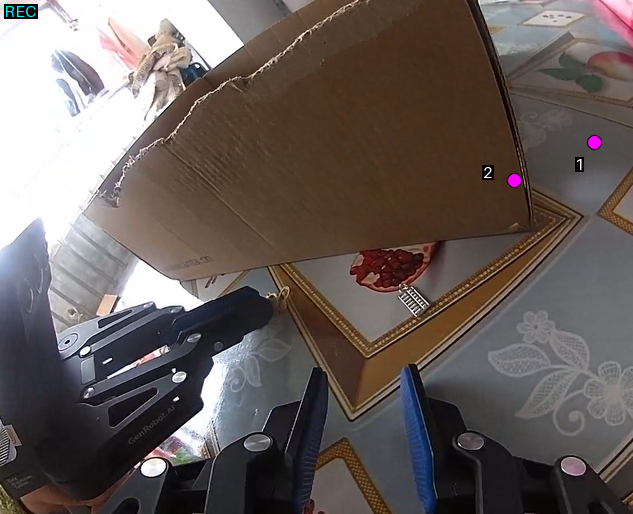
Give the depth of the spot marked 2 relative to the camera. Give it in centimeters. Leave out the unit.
11

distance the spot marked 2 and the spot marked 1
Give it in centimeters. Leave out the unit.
8

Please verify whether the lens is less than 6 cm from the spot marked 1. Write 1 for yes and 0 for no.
0

